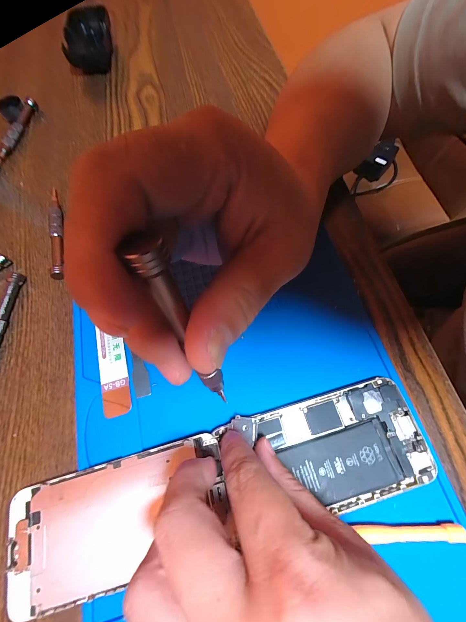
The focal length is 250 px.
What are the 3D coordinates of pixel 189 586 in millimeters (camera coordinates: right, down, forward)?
(-15, 97, 90)

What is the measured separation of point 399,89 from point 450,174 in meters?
0.539

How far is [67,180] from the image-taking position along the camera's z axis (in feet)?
0.868

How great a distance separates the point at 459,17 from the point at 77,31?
44.5cm

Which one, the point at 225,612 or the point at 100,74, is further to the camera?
the point at 100,74

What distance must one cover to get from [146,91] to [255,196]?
1.121 feet

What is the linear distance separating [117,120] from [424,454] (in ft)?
1.413

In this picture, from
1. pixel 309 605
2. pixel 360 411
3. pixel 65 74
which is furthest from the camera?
pixel 65 74

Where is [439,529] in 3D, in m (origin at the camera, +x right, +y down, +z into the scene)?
(0.123, 0.130, 0.147)

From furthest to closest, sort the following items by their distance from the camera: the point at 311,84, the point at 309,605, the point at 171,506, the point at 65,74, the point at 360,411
1. the point at 65,74
2. the point at 311,84
3. the point at 360,411
4. the point at 171,506
5. the point at 309,605

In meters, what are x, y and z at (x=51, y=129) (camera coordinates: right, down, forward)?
(-0.213, -0.214, 0.299)

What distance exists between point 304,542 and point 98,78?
0.498m

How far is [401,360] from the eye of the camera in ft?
0.619

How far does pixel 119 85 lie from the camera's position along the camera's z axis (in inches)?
12.70

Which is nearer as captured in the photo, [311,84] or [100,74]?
[311,84]

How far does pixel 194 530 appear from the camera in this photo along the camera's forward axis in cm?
9.8

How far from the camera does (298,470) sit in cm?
16.0

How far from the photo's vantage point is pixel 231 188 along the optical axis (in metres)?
0.084

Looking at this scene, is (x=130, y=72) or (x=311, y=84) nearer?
(x=311, y=84)

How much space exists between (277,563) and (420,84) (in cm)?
33.3

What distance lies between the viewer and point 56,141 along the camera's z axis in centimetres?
29.0

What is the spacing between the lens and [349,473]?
159 mm

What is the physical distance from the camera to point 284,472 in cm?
14.1
